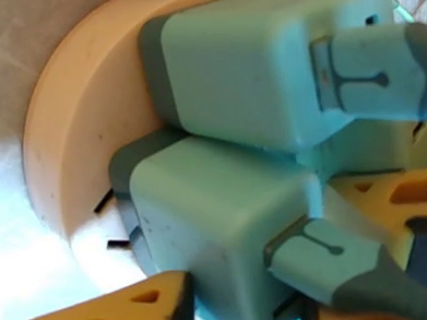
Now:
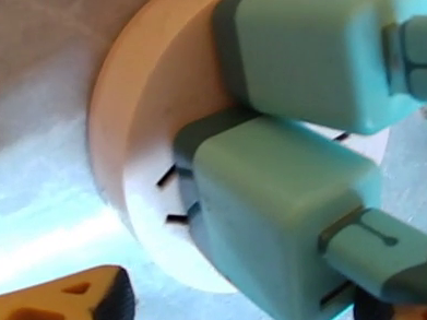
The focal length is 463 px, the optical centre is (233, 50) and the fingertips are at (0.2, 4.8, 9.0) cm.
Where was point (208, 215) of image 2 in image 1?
[150, 237]
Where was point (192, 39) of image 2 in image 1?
[120, 63]
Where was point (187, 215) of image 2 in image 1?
[129, 240]
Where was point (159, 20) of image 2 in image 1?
[86, 45]
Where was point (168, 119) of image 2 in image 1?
[101, 144]
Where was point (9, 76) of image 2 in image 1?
out of view
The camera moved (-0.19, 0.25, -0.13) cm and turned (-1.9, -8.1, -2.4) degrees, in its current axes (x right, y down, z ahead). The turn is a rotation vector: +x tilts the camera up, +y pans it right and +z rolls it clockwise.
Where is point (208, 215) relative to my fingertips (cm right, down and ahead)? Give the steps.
Same point in image 1: (150, 237)
Lens distortion: small
Corrected for the turn = (150, 237) rotated by (1.9, 8.1, 2.4) degrees = (210, 214)
Parallax in x = 210 − 208 = 2 px, too small to triangulate
Estimated depth ≈ 9.8 cm
Right of the camera ≈ -0.6 cm
Down from the camera ≈ 3.7 cm
From the fingertips = (right, down, depth) − fingertips = (-0.6, 3.7, 9.8) − (0.2, 4.8, 9.0) = (-0.8, -1.1, 0.8) cm
Between the fingers? maybe
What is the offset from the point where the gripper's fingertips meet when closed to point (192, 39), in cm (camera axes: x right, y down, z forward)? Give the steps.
Same point in image 1: (120, 63)
Lens distortion: small
Corrected for the turn = (120, 63) rotated by (1.9, 8.1, 2.4) degrees = (187, 44)
Parallax in x = 187 − 192 = -5 px, too small to triangulate
Estimated depth ≈ 10.7 cm
Right of the camera = (x − centre x) × depth ÷ focal length = (192 − 233) × 10.7 ÷ 463 = -0.9 cm
Down from the camera = (y − centre y) × depth ÷ focal length = (39 − 50) × 10.7 ÷ 463 = -0.3 cm
From the fingertips = (right, down, depth) − fingertips = (-0.9, -0.3, 10.7) − (0.2, 4.8, 9.0) = (-1.1, -5.1, 1.7) cm
Between the fingers? no
